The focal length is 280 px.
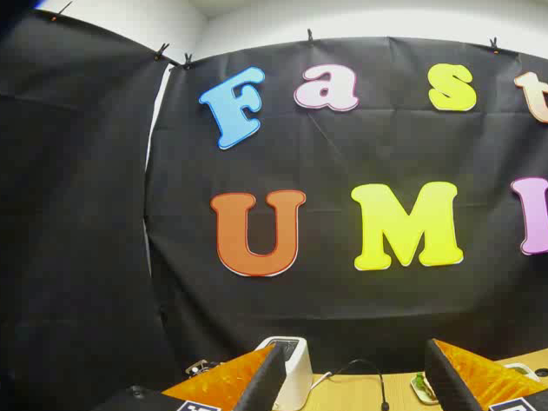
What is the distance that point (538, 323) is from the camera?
0.511m

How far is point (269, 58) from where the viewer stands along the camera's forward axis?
0.938 metres

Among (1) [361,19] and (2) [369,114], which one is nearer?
(2) [369,114]

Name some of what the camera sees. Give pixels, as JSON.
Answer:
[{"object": "cord", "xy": [380, 392]}]

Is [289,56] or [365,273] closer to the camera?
[365,273]

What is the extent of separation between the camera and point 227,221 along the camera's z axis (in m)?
0.866

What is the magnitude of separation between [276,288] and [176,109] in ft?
2.729

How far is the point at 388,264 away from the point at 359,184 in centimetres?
27.8

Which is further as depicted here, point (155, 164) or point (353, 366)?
point (155, 164)

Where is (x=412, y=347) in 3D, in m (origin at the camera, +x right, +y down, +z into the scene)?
(0.382, 0.484, 0.650)

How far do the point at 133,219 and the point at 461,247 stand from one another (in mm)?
1024

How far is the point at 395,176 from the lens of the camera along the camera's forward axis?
2.470 ft

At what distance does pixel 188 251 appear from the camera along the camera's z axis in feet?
2.893

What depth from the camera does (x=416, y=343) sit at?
2.127ft

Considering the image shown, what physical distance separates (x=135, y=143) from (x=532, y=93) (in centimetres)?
143.6

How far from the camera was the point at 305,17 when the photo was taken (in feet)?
3.163

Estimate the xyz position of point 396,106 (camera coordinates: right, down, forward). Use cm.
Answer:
(37.1, -37.5, 78.5)

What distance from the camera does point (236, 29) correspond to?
1.050 meters
